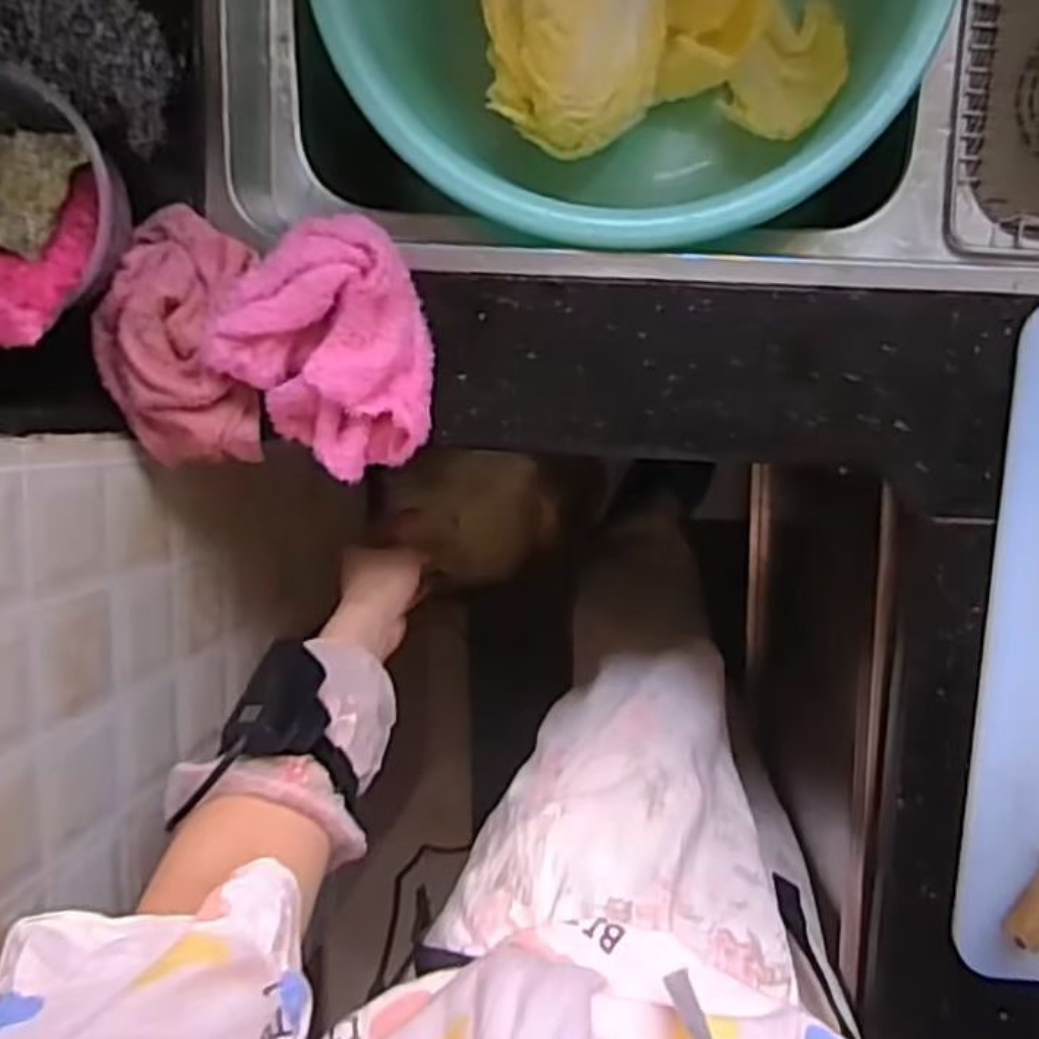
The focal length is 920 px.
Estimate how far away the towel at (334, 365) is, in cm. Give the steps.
Opposite edges: (253, 263), (426, 441)
Real size ≈ 14.7 cm
Size in the image = √((426 − 253)² + (441 − 263)²) = 248 px
Distance from the camera = focal length × real size / size in the image = 920 × 14.7 / 248 = 54.5 cm
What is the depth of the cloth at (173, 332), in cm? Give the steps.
Opposite edges: (168, 207), (180, 464)
Real size ≈ 15.4 cm
Size in the image = √((180 − 168)² + (464 − 207)²) = 257 px
Distance from the camera = focal length × real size / size in the image = 920 × 15.4 / 257 = 55.1 cm
